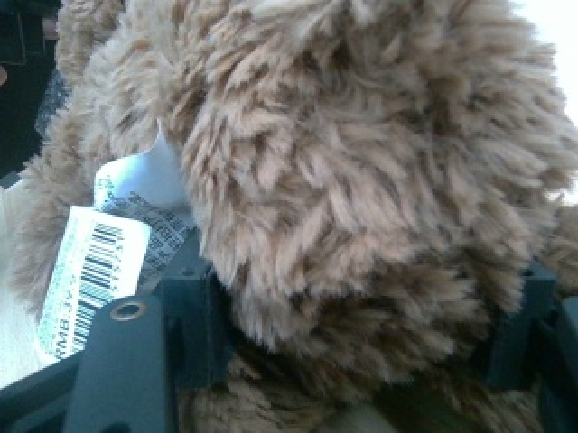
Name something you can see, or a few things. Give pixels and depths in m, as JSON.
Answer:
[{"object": "barcode tag", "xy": [96, 271], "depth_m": 0.095}]

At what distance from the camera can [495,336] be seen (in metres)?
0.074

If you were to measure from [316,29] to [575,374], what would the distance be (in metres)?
0.070

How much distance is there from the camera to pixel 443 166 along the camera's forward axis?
6.8cm

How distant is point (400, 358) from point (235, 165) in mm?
49

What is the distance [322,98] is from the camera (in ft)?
0.233

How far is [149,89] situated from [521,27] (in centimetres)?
7.8

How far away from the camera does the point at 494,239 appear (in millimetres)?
67

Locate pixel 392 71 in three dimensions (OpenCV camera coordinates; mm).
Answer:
(18, -25, 68)

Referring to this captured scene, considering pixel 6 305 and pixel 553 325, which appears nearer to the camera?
pixel 553 325

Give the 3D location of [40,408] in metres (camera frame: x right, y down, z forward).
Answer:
(-0.039, 0.030, 0.062)

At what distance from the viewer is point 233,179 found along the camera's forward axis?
2.95 inches

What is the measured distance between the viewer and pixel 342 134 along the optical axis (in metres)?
0.070

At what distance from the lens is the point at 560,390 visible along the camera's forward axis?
2.60 inches

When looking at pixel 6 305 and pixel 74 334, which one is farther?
pixel 6 305

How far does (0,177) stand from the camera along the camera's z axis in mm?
480

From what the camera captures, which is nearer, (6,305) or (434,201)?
(434,201)

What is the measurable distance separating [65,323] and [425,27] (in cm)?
10.0
